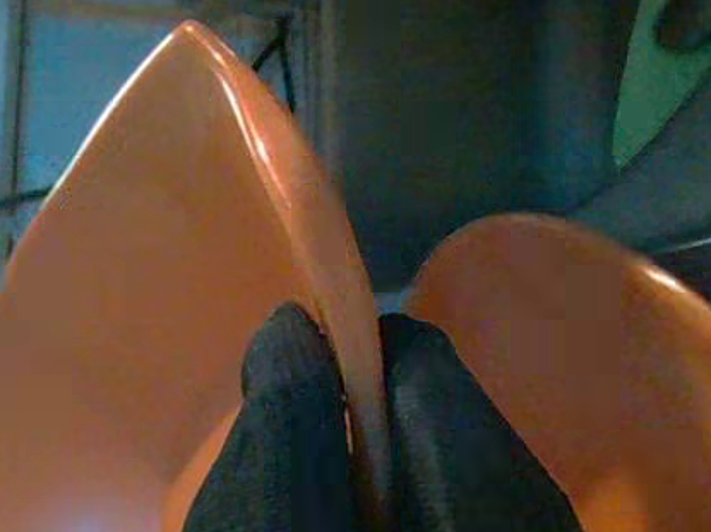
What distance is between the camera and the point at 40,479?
22.0 cm

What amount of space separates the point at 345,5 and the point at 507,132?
0.432 ft

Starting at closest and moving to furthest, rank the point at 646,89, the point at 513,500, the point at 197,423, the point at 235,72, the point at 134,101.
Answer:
the point at 513,500 < the point at 235,72 < the point at 134,101 < the point at 197,423 < the point at 646,89

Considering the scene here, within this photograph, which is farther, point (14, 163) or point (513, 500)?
point (14, 163)

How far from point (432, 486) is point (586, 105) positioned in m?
0.410

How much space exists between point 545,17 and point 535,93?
0.050 metres

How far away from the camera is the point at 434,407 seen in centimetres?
7.2

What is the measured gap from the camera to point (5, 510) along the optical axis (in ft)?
0.710

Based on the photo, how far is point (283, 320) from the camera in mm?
86

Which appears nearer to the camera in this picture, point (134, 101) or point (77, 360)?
point (134, 101)

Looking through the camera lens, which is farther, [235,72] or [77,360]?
[77,360]

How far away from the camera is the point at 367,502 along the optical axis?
7.0 centimetres

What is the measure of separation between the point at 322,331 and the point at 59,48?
1.567 ft

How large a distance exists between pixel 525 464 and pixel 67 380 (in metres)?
0.186

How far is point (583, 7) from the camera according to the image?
17.53 inches

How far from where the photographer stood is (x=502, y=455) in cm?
6.8

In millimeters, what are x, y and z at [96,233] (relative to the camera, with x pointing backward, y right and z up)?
(-184, -70, 8)

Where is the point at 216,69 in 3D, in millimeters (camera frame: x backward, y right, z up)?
(-112, -23, 32)

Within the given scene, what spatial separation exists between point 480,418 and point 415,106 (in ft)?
1.295

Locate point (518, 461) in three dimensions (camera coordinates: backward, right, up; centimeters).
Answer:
(-6.8, 1.6, -1.9)

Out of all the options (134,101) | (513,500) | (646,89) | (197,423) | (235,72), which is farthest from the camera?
(646,89)

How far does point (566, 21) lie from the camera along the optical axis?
0.452m

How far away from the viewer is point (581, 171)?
430 mm
